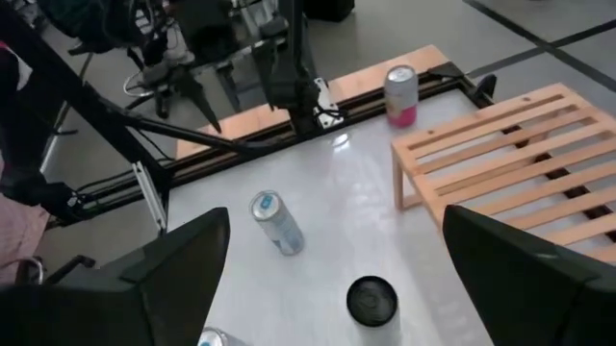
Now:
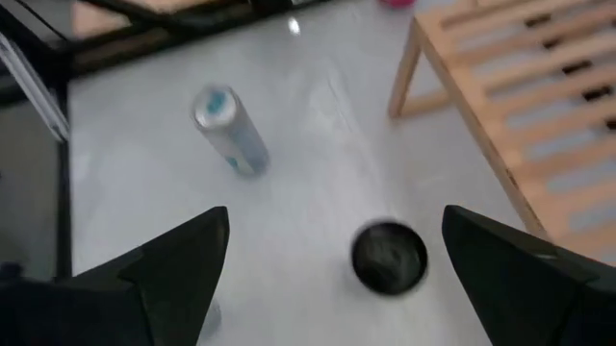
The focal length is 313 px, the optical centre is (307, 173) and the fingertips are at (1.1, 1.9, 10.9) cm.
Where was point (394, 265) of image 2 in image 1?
[374, 305]
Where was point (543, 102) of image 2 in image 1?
[470, 198]
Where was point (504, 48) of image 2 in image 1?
[448, 161]
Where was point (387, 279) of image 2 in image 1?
[369, 314]
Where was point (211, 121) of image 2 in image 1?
[263, 214]
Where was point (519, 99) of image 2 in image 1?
[457, 195]
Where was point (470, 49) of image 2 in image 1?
[426, 163]
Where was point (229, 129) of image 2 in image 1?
[274, 219]
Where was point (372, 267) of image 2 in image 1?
[358, 306]
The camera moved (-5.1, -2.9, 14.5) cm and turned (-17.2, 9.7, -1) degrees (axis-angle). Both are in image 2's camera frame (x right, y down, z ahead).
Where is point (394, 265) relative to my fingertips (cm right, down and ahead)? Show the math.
In image 1: (374, 305)
Lens distortion: small
Corrected for the turn = (374, 305) rotated by (17.2, -9.7, 1) degrees = (315, 203)
Parallax in x = 315 - 394 = -79 px
Pixels from centre = 315 - 307 = 8 px
Depth = (focal length * move right - pixels from centre * move ahead) / parallax = (313 * (-5.1) - 8 * 14.5) / (-79) = (-1596.3 - 116) / (-79) = -1712.3 / (-79) = 21.7 cm
Right of the camera = (x - centre x) * depth / focal length = (394 - 307) * 21.7 / 313 = 6.0 cm
Down from the camera = (y - centre y) * depth / focal length = (265 - 173) * 21.7 / 313 = 6.4 cm
From the fingertips = (right, down, depth) - fingertips = (6.0, 6.4, 21.7) - (1.1, 1.9, 10.9) = (4.9, 4.5, 10.8) cm
Between the fingers? no
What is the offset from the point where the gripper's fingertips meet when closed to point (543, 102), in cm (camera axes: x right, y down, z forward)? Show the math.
In image 1: (470, 198)
Lens distortion: small
Corrected for the turn = (470, 198) rotated by (17.2, -9.7, 1) degrees = (410, 106)
Parallax in x = 410 - 543 = -133 px
Pixels from centre = 410 - 307 = 103 px
Depth = (focal length * move right - pixels from centre * move ahead) / parallax = (313 * (-5.1) - 103 * 14.5) / (-133) = (-1596.3 - 1493.5) / (-133) = -3089.8 / (-133) = 23.2 cm
Right of the camera ≈ 17.8 cm
Down from the camera ≈ -5.4 cm
From the fingertips = (right, down, depth) - fingertips = (17.8, -5.4, 23.2) - (1.1, 1.9, 10.9) = (16.7, -7.3, 12.3) cm
Between the fingers? no
